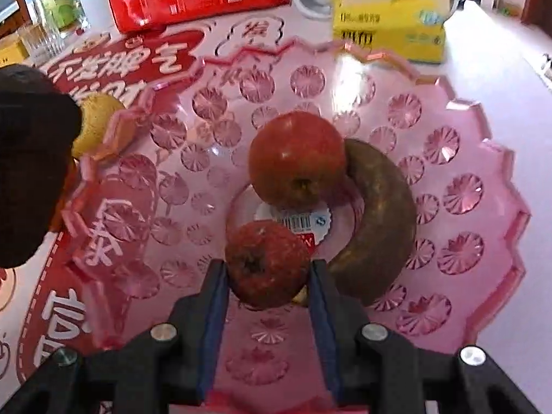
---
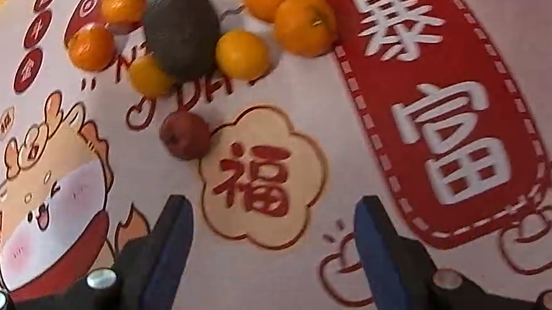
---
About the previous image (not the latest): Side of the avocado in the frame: left.
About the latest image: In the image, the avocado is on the left.
